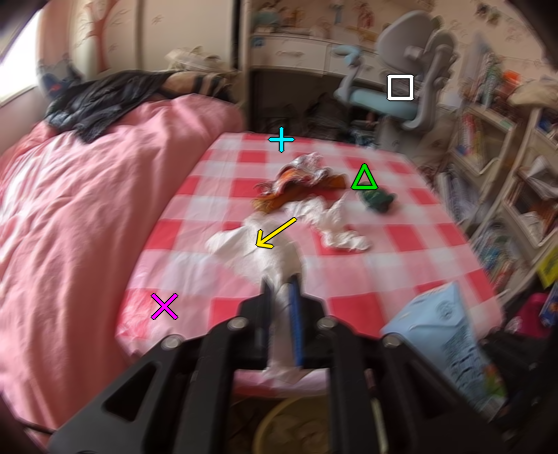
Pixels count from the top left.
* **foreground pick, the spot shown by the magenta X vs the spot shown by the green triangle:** spot shown by the magenta X
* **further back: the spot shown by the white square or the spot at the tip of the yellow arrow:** spot shown by the white square
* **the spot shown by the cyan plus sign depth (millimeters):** 479
